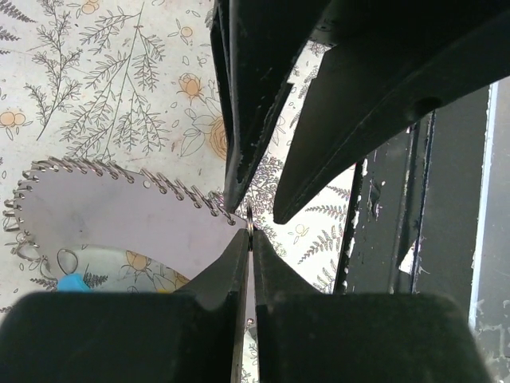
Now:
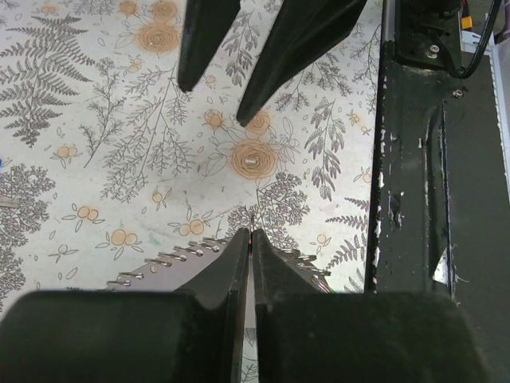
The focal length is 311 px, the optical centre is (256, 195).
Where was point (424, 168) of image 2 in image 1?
[408, 156]
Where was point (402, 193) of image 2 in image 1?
[383, 182]
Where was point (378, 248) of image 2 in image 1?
[353, 239]
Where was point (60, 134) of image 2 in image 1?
[1, 95]
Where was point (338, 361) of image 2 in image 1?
on the gripper
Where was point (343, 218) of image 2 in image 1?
[323, 207]
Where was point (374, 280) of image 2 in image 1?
[346, 270]
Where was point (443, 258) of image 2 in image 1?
[411, 249]
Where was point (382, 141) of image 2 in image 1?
hidden
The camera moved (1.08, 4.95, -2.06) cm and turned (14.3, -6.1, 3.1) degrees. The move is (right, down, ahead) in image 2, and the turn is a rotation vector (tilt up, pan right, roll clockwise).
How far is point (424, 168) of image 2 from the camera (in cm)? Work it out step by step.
Match in image 1: (408, 156)
Lens distortion: small
With the camera's turn undone = (408, 156) rotated by (-14.3, 6.1, -3.1) degrees = (451, 224)
Shift in y = 224 - 168 = 56 px
Pixels from centre = 224 - 195 = 29 px
Depth = (focal length * move down - pixels from centre * move ahead) / shift = (311 * 4.95 - 29 * (-2.06)) / 56 = (1539.45 - (-59.74)) / 56 = 1599.19 / 56 = 28.6 cm
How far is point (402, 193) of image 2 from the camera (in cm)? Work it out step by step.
Match in image 1: (383, 182)
Lens distortion: small
With the camera's turn undone = (383, 182) rotated by (-14.3, 6.1, -3.1) degrees = (428, 254)
Shift in y = 254 - 193 = 61 px
Pixels from centre = 254 - 195 = 59 px
Depth = (focal length * move down - pixels from centre * move ahead) / shift = (311 * 4.95 - 59 * (-2.06)) / 61 = (1539.45 - (-121.54)) / 61 = 1660.99 / 61 = 27.2 cm
